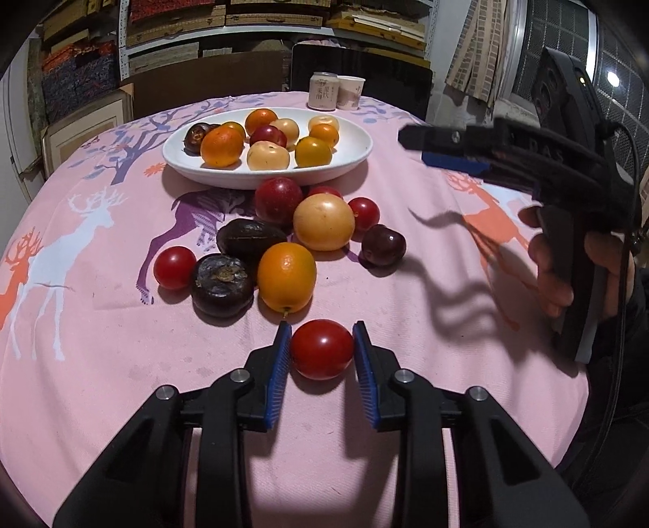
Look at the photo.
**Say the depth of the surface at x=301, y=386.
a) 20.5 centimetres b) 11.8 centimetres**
b) 11.8 centimetres

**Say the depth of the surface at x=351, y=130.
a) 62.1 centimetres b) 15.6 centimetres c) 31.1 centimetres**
c) 31.1 centimetres

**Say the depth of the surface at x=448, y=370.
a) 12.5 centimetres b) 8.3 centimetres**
a) 12.5 centimetres

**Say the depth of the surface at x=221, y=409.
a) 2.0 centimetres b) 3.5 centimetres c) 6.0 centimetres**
c) 6.0 centimetres

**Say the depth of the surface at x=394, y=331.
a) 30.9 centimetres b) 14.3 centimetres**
b) 14.3 centimetres

